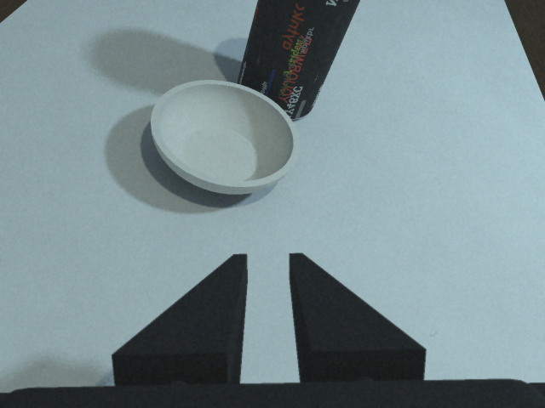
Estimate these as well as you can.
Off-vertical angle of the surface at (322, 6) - 0 deg
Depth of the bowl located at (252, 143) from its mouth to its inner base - 1.0 inches
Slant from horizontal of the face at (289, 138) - 74 deg
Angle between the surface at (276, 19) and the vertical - 0 deg
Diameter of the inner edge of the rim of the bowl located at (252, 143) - 3.5 inches
